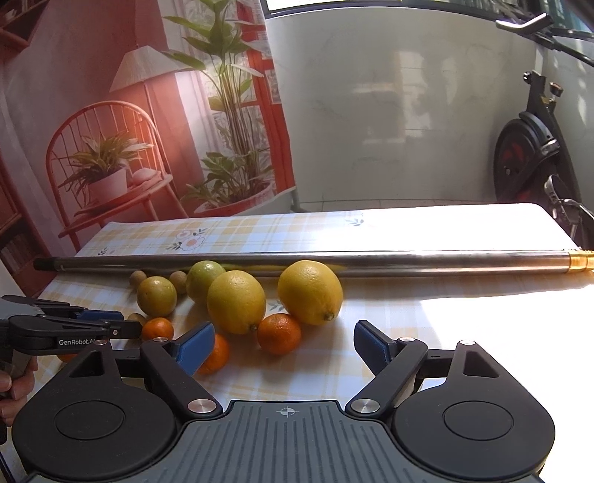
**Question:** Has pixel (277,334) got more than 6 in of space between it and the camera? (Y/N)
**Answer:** Y

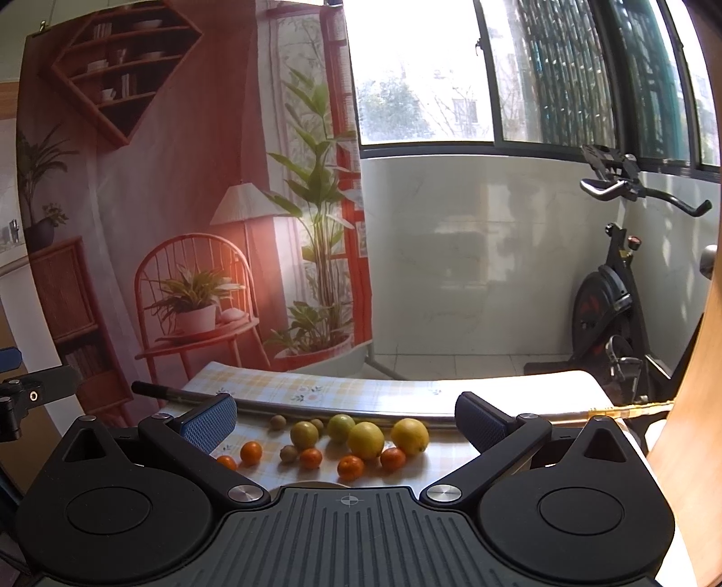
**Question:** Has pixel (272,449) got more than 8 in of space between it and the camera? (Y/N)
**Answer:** Y

